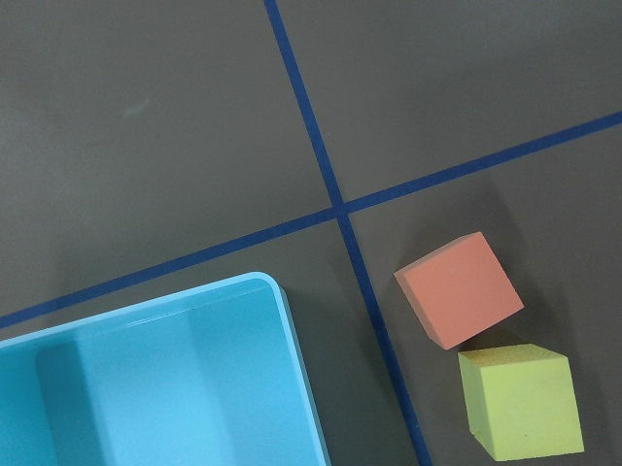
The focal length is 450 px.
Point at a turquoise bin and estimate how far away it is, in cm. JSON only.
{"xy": [189, 378], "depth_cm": 37.9}
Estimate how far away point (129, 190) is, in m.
0.40
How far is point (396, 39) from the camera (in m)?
0.39
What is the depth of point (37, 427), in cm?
36.7
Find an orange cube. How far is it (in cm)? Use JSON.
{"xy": [459, 290], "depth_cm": 31.8}
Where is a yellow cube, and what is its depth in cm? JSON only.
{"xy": [519, 390], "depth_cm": 31.2}
